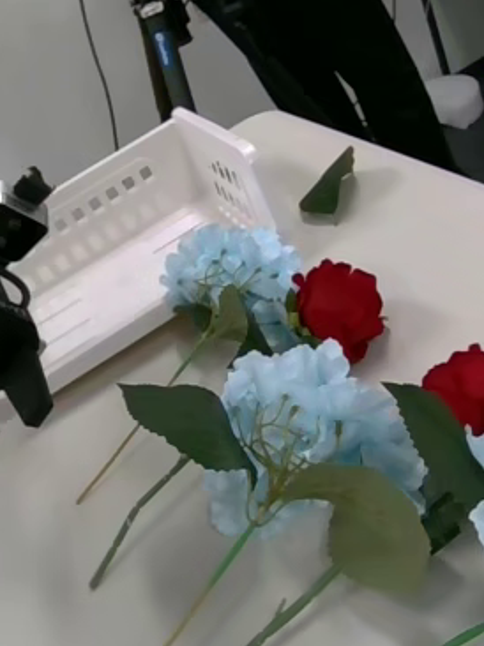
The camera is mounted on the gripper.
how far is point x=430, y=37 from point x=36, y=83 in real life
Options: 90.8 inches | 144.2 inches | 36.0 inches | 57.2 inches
57.2 inches
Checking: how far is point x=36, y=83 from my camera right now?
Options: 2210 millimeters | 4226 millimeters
2210 millimeters
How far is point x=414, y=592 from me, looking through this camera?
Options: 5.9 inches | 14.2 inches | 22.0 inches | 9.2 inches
14.2 inches
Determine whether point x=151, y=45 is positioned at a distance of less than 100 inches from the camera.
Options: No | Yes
Yes
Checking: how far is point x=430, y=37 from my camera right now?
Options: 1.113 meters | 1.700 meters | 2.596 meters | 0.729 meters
2.596 meters
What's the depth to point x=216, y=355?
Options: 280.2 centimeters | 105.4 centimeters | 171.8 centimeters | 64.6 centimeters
64.6 centimeters
